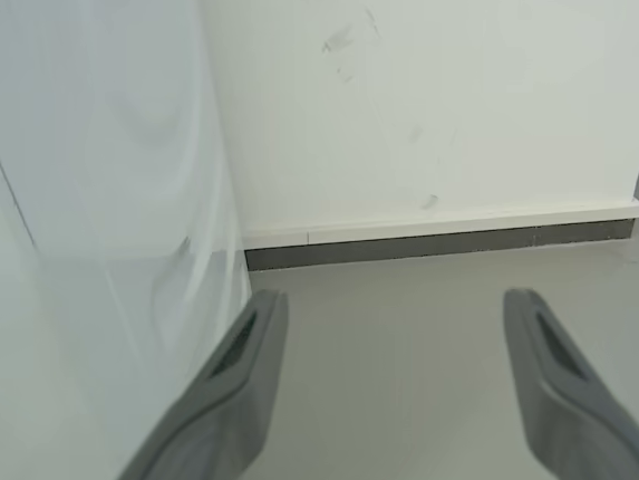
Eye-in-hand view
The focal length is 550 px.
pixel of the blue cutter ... Not in view.
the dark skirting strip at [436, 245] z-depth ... 95.9 cm.
